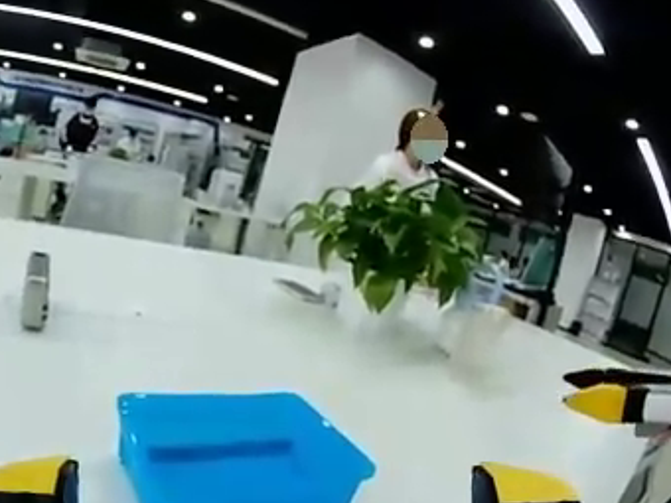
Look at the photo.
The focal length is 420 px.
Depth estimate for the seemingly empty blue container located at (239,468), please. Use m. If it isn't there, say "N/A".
0.31 meters
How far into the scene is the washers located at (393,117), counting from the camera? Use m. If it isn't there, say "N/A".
N/A
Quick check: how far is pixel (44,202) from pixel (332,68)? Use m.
2.52 meters
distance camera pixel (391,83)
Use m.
3.00 meters
